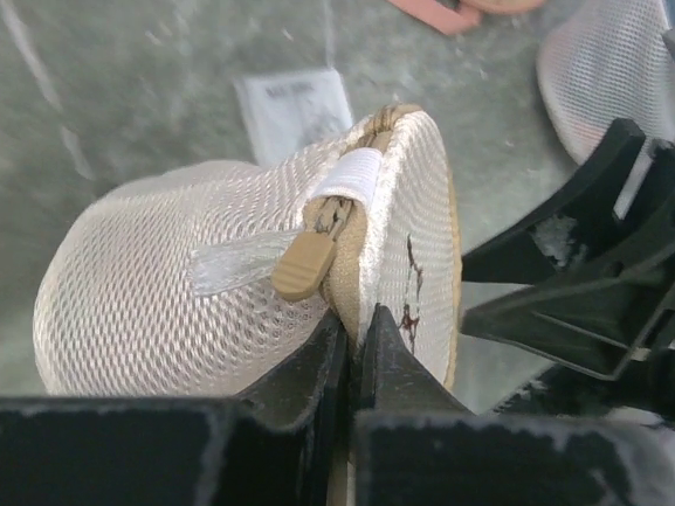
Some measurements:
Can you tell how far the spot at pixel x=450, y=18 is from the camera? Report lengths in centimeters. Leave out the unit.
43.2
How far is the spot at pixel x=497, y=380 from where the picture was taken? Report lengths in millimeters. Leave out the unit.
440
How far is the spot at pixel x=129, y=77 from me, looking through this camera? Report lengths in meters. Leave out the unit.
0.327
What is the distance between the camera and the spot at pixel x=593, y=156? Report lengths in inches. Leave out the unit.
9.9
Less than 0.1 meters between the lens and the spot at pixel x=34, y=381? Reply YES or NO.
NO
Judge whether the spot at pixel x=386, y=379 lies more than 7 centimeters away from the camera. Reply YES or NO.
YES
